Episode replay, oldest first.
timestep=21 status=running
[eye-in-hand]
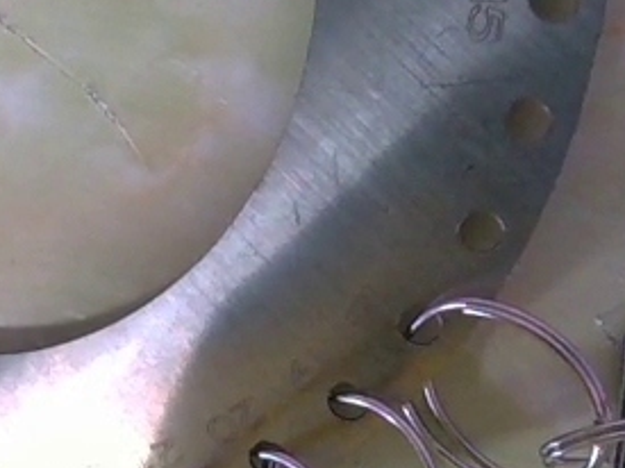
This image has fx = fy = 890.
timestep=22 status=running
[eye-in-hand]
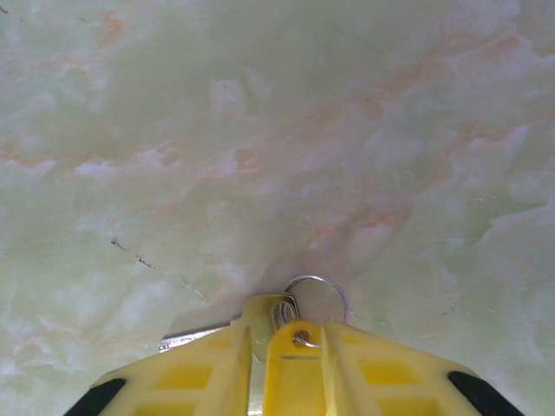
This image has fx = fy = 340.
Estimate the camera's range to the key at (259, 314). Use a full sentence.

Measured from the camera, the key at (259, 314) is 12.0 centimetres away.

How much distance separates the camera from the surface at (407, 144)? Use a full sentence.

Measured from the camera, the surface at (407, 144) is 12.1 centimetres away.

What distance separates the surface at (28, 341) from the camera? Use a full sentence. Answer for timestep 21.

From where the picture was taken, the surface at (28, 341) is about 10.7 centimetres away.

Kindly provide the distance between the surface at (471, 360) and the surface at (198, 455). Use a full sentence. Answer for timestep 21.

The surface at (198, 455) lies at a distance from the surface at (471, 360) of about 3.4 centimetres.

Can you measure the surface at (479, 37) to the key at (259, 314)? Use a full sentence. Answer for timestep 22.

A straight line from the surface at (479, 37) to the key at (259, 314) would be 12.8 centimetres long.

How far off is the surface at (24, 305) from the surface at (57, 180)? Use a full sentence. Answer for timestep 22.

The distance from the surface at (57, 180) to the surface at (24, 305) is 4.9 centimetres.

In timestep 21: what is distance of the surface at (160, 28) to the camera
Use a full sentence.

The surface at (160, 28) appears at a camera distance of 10.0 centimetres.

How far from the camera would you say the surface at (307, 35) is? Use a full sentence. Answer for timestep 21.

The camera sees the surface at (307, 35) at a depth of 9.8 centimetres.

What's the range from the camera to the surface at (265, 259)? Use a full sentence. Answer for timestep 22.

Looking through the camera, the surface at (265, 259) is about 12.2 centimetres away.

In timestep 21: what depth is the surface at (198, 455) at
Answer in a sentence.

The distance from the camera to the surface at (198, 455) comes out to 10.5 centimetres.

